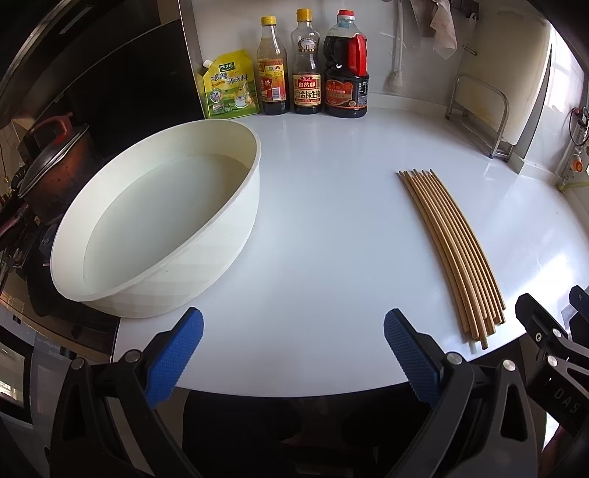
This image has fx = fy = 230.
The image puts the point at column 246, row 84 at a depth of 42.4 centimetres.
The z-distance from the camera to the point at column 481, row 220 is 23.8 centimetres.
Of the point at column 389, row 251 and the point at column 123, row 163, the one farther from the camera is the point at column 123, row 163.
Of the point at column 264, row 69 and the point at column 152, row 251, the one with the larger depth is the point at column 264, row 69.
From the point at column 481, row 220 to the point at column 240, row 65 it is 57.8 centimetres.
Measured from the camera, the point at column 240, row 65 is 39.4 centimetres away.
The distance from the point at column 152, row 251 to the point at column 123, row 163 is 19.7 centimetres.
